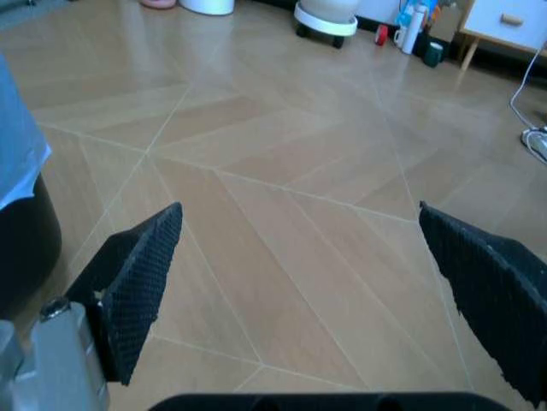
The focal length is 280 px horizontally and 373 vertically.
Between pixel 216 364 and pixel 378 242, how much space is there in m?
0.476

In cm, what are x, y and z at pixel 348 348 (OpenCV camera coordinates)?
(15.4, 21.1, 54.9)

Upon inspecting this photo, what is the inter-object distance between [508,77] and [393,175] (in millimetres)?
1620

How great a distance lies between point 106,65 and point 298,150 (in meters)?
0.810

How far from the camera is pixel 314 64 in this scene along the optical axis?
1.447 m

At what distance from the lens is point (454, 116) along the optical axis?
1.322m

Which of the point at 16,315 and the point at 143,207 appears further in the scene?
the point at 143,207

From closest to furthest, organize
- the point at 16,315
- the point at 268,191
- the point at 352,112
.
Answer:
the point at 16,315 < the point at 268,191 < the point at 352,112

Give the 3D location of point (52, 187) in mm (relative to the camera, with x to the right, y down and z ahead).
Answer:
(-532, -35, 668)

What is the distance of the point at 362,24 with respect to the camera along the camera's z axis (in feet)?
6.674

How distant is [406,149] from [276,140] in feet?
1.687

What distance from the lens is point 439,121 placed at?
1.269 metres

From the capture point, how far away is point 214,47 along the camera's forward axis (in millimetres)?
1372

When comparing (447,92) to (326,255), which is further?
(447,92)

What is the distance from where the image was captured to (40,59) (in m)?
1.043

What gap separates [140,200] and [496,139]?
1.471 m

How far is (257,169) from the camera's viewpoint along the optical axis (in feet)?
2.750

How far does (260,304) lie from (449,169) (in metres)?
0.860

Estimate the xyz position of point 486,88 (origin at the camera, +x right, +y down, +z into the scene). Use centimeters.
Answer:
(130.4, -53.5, 165.4)

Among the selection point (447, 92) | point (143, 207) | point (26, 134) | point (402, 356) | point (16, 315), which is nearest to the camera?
point (26, 134)

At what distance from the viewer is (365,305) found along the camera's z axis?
0.615m

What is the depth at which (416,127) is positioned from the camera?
1191 millimetres

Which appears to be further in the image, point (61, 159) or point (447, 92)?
point (447, 92)
